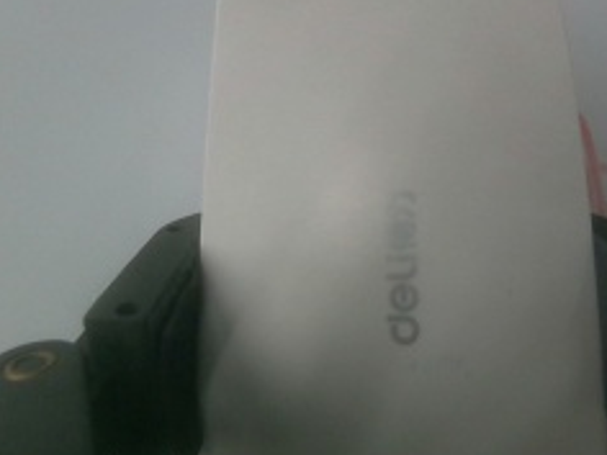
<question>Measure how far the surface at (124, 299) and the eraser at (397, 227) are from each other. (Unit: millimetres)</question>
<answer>39 millimetres.</answer>
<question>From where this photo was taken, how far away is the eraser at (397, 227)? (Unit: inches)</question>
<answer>3.3 inches.</answer>
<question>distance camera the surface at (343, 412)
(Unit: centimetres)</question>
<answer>8.0 centimetres.</answer>
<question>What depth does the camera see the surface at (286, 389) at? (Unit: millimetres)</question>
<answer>81 millimetres.</answer>
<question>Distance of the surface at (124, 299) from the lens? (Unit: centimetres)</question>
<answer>7.3 centimetres.</answer>
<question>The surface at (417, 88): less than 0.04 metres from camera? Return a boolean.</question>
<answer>False</answer>
